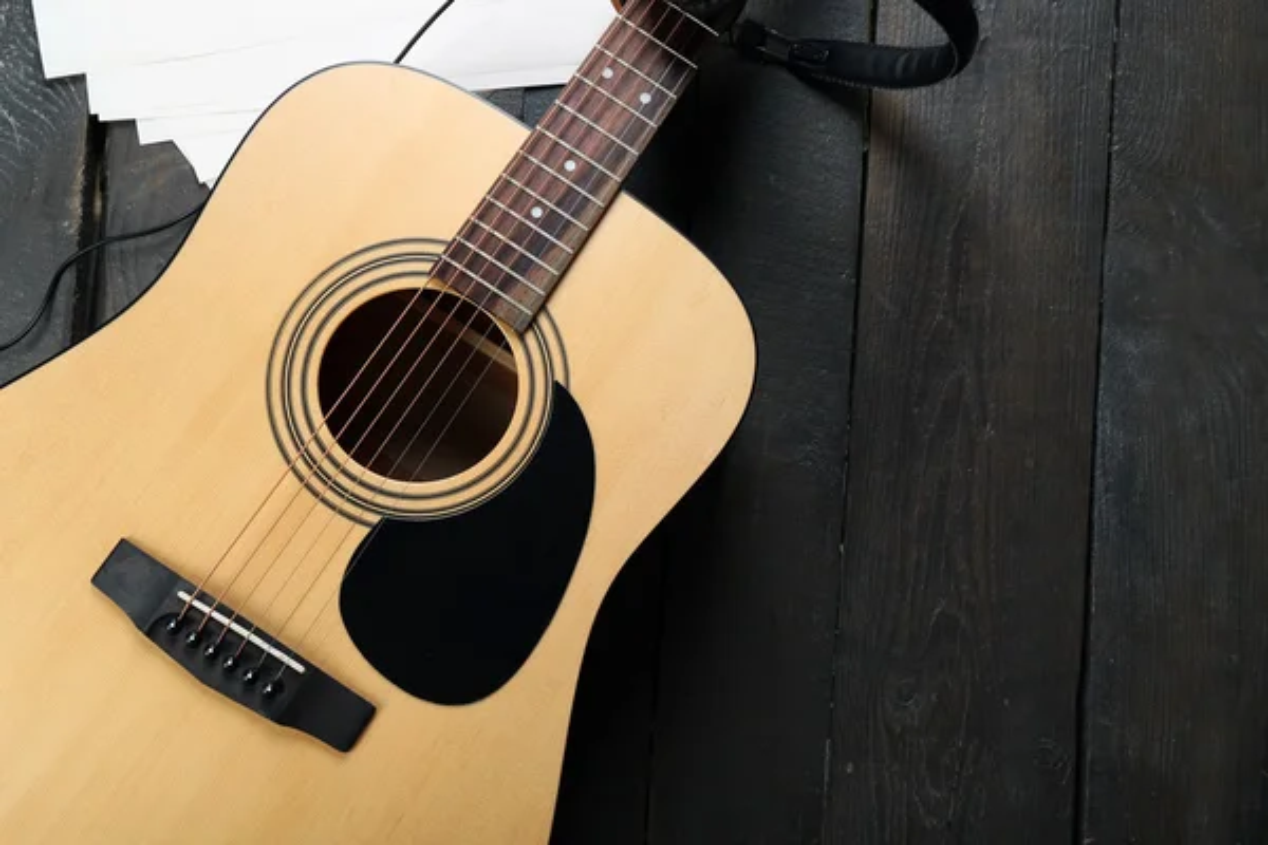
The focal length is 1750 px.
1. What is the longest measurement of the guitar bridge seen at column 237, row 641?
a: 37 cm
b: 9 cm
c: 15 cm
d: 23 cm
c
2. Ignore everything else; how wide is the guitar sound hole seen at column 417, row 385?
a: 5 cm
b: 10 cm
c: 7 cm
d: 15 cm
b
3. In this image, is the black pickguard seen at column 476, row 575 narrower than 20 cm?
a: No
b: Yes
b
